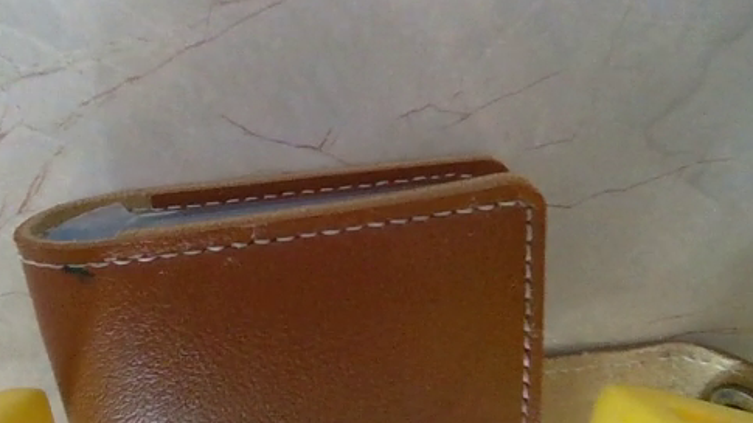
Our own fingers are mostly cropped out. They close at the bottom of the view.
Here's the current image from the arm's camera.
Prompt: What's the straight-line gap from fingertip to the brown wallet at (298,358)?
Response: 15 millimetres.

